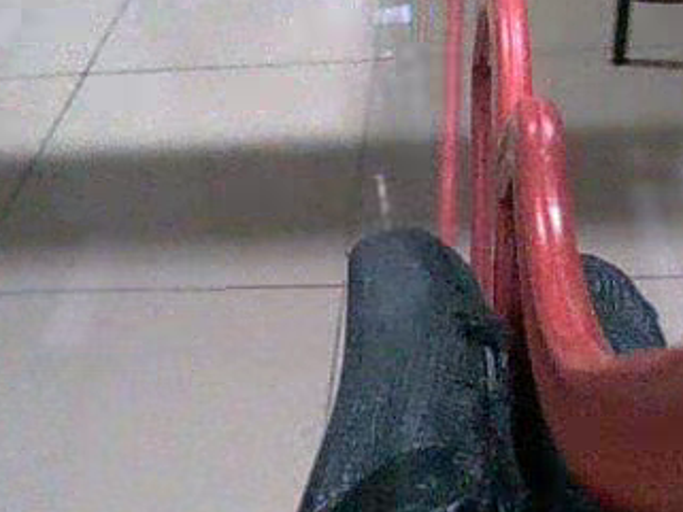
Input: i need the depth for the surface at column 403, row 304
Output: 0.076 metres
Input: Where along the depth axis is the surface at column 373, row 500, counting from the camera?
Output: 0.061 metres
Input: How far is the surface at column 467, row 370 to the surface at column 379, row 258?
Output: 0.021 metres
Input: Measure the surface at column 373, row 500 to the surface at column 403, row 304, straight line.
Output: 0.020 metres
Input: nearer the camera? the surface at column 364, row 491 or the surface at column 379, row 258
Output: The surface at column 364, row 491
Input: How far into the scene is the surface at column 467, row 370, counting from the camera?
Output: 0.067 metres
